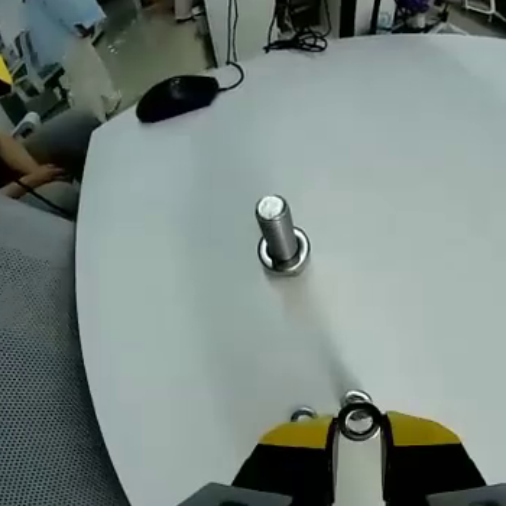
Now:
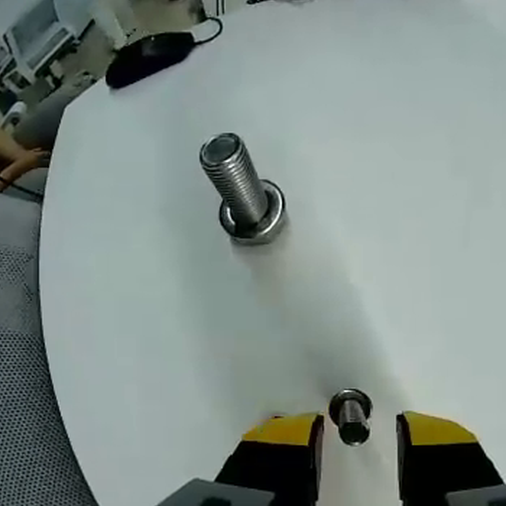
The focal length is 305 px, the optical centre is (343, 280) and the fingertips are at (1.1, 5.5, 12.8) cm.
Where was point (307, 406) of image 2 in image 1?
[324, 411]
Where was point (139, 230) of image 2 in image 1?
[176, 254]
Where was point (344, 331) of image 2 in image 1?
[357, 349]
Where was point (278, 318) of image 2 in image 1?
[303, 337]
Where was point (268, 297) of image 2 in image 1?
[294, 319]
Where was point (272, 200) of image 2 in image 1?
[300, 243]
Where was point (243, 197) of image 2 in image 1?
[282, 242]
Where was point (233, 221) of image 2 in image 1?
[269, 258]
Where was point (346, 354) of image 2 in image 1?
[359, 369]
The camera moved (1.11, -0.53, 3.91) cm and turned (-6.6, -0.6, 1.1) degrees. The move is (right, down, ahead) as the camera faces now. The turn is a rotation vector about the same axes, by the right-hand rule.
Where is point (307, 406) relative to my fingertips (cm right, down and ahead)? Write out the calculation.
In image 1: (324, 411)
Lens distortion: small
With the camera's turn undone = (324, 411) rotated by (6.6, 0.6, -1.1) degrees = (330, 371)
Parallax in y = 371 - 406 = -35 px
Pixels from centre = 371 - 280 = 91 px
Depth = (focal length * move down - pixels from centre * move ahead) / parallax = (305 * (-0.53) - 91 * 3.91) / (-35) = (-161.65 - 355.81) / (-35) = -517.46 / (-35) = 14.8 cm
Right of the camera ~ -1.9 cm
Down from the camera ~ 6.6 cm
From the fingertips = (right, down, depth) - fingertips = (-1.9, 6.6, 14.8) - (1.1, 5.5, 12.8) = (-3.0, 1.1, 2.0) cm
If I closed now, would that point be between the fingertips? no
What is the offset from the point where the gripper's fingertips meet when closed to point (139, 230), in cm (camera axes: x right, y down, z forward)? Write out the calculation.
In image 1: (176, 254)
Lens distortion: too large to triangulate
Depth ~ 18.1 cm
Right of the camera ~ -14.7 cm
Down from the camera ~ -3.6 cm
From the fingertips = (right, down, depth) - fingertips = (-14.7, -3.6, 18.1) - (1.1, 5.5, 12.8) = (-15.8, -9.1, 5.3) cm
If I closed now, would that point be between the fingertips? no
